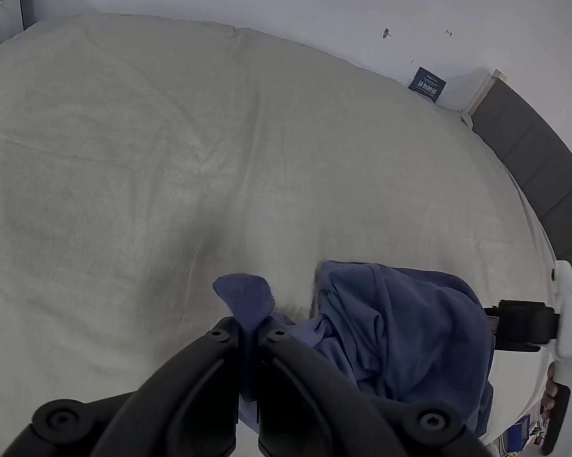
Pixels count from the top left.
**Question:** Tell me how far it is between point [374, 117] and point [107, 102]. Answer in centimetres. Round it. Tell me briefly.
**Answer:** I'd say 57 cm.

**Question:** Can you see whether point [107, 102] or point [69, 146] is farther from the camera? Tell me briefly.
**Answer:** I think point [107, 102].

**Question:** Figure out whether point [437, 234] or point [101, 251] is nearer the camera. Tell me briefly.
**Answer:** Point [101, 251], I think.

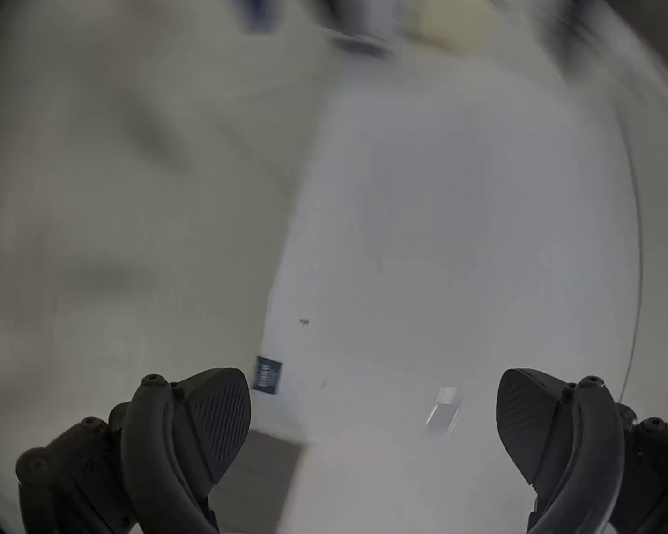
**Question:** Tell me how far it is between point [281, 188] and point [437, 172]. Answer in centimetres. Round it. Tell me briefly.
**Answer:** I'd say 88 cm.

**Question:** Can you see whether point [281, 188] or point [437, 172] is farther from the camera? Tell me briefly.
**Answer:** I think point [437, 172].

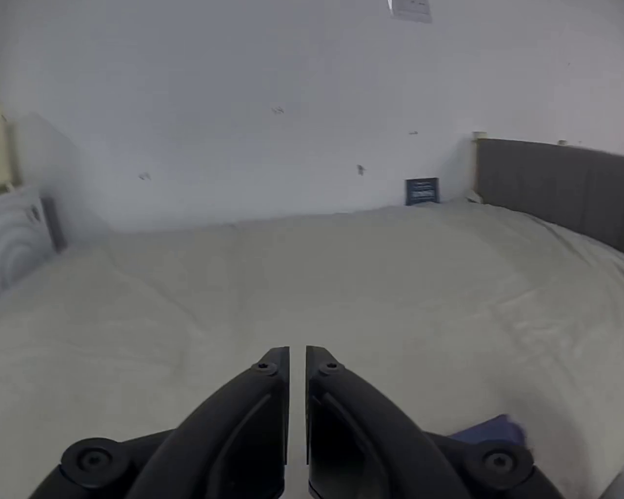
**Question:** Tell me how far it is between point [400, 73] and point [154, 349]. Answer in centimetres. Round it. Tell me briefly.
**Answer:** I'd say 134 cm.

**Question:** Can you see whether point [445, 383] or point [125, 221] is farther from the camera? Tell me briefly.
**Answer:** I think point [125, 221].

